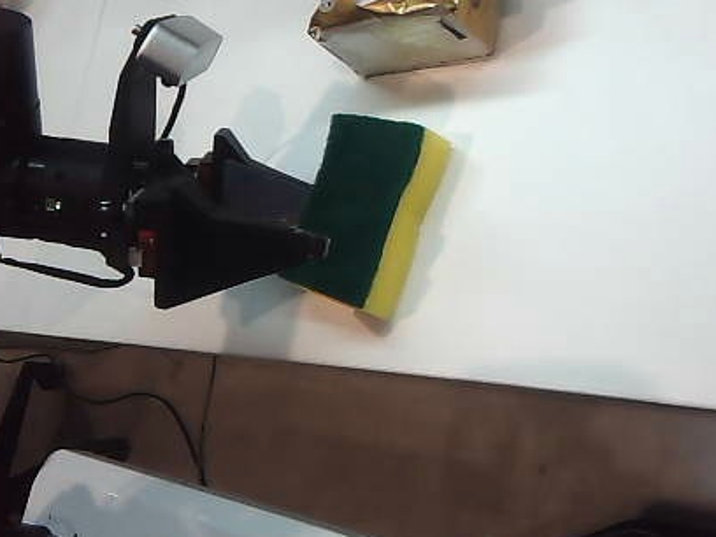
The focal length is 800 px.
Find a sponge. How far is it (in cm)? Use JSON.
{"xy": [376, 183], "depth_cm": 43.0}
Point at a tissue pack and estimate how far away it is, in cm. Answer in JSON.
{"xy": [411, 32], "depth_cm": 42.8}
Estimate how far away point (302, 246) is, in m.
0.390
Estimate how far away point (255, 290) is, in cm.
51.1
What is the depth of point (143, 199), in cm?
36.6
